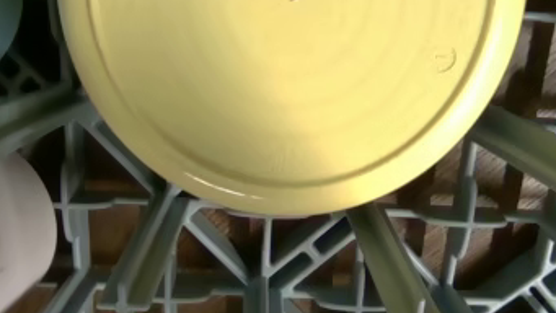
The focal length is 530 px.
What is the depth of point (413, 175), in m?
0.12
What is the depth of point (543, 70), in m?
0.20
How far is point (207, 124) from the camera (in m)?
0.12
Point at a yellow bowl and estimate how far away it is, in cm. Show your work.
Pixel: (291, 13)
Edges: (70, 49), (512, 49)
Size in the image = 512 - 70 = 442 px
Actual size ≈ 9.5 cm
Distance = focal length * actual size / size in the image = 530 * 9.5 / 442 = 11.4 cm
